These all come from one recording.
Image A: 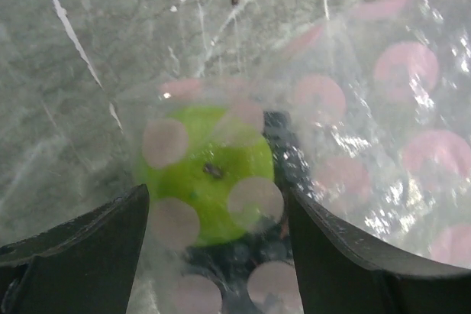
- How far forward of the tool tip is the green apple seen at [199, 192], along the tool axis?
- 0.006 m
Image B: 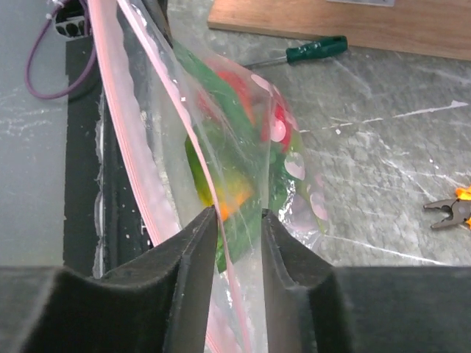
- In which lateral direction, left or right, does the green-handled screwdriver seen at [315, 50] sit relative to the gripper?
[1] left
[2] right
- 2
